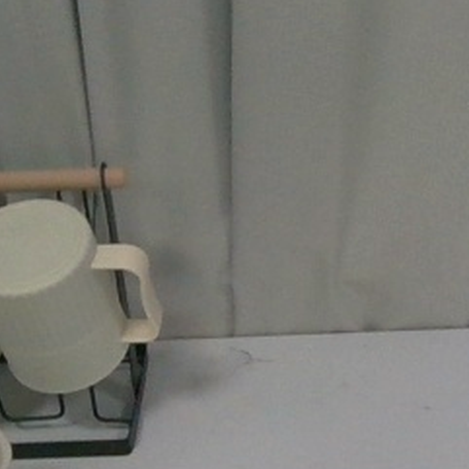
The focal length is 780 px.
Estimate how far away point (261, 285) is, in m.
0.618
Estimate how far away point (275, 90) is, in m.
0.513
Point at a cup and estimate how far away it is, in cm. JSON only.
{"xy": [37, 273], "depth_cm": 42.5}
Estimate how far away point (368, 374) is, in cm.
60.2
